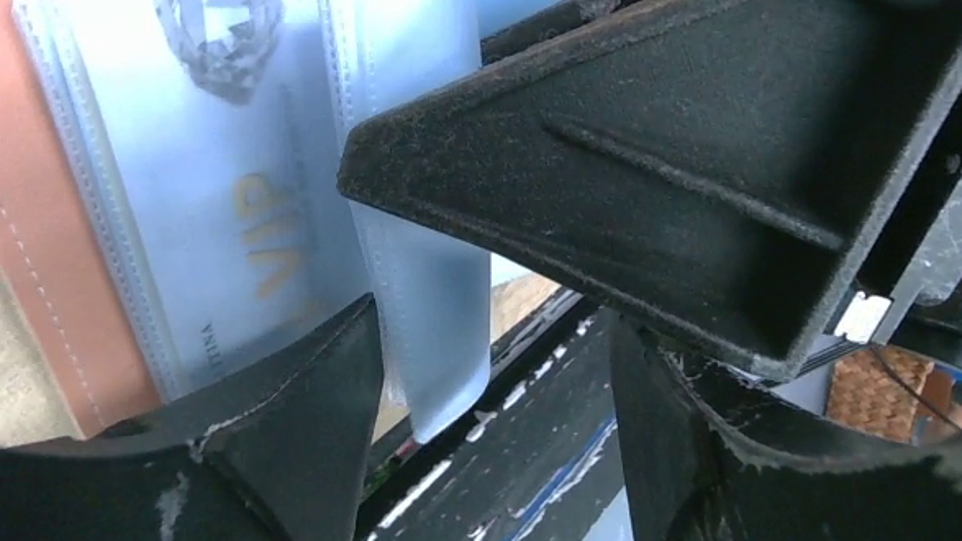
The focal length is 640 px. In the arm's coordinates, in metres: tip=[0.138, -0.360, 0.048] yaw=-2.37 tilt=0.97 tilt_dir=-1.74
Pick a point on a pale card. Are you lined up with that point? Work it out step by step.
Pale card: pixel (230, 177)
Going straight down, the gripper lands at: (486, 301)
Gap right in the picture ≈ -0.044 m
Gap up in the picture ≈ 0.035 m
Picture right, in the arm's axes = (cos(yaw), sin(yaw)) = (cos(-2.37), sin(-2.37)) = (-0.717, -0.697)
Picture up, in the arm's axes = (-sin(yaw), cos(yaw)) = (0.697, -0.717)
Move = gap right · picture right + gap up · picture up = -0.044 · (-0.717, -0.697) + 0.035 · (0.697, -0.717) = (0.056, 0.006) m
Goal = tip + move = (0.138, -0.360) + (0.056, 0.006) = (0.194, -0.354) m
Distance to move = √(0.056² + 0.006²) = 0.056 m
Lined up (within 0.02 m)? 0.056 ≥ 0.02, so no
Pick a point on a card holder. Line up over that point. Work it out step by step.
Card holder: pixel (66, 210)
Going straight down, the gripper lands at: (486, 301)
Gap right in the picture ≈ -0.070 m
Gap up in the picture ≈ 0.034 m
Picture right, in the arm's axes = (cos(yaw), sin(yaw)) = (cos(-2.37), sin(-2.37)) = (-0.717, -0.697)
Picture up, in the arm's axes = (-sin(yaw), cos(yaw)) = (0.697, -0.717)
Move = gap right · picture right + gap up · picture up = -0.070 · (-0.717, -0.697) + 0.034 · (0.697, -0.717) = (0.074, 0.024) m
Goal = tip + move = (0.138, -0.360) + (0.074, 0.024) = (0.212, -0.336) m
Distance to move = √(0.074² + 0.024²) = 0.078 m
Lined up before moving (within 0.02 m)? 0.078 ≥ 0.02, so no
